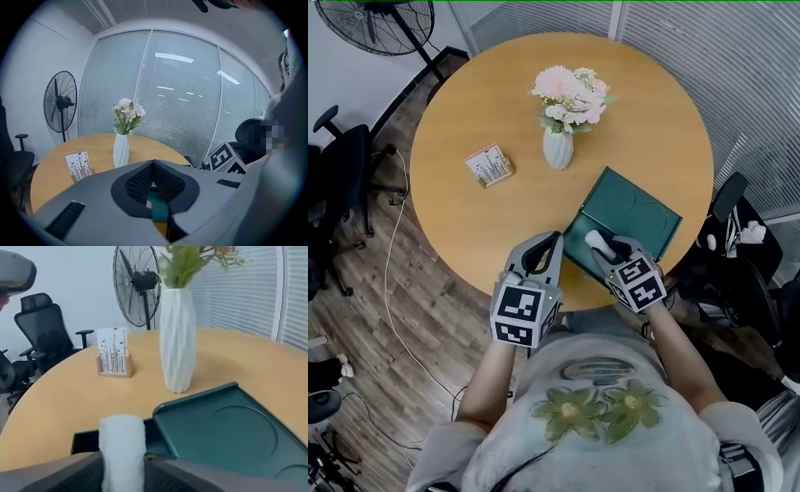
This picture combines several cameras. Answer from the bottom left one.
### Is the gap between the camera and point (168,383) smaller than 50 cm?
Yes

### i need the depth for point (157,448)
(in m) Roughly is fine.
Roughly 0.22 m

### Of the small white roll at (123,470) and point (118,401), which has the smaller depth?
The small white roll at (123,470)

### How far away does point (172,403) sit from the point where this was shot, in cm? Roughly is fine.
Roughly 20 cm

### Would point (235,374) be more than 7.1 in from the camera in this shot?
Yes

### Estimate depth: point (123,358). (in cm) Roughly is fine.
Roughly 42 cm

